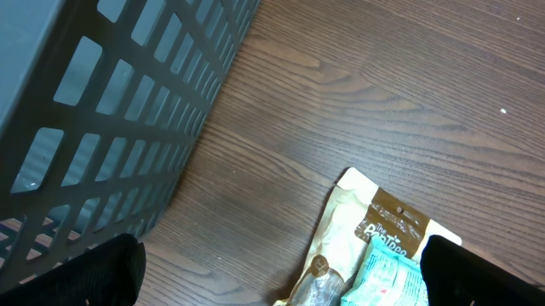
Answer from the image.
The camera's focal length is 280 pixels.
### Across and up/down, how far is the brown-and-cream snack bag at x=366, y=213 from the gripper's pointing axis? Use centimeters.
It's 10.4 cm to the right and 12.4 cm down.

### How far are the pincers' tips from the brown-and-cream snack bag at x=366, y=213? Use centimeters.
About 24.0 cm from the brown-and-cream snack bag.

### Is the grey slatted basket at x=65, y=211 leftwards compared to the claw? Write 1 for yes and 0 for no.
1

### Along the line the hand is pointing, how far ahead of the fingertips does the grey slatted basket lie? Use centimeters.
4.1 cm from the fingertips.

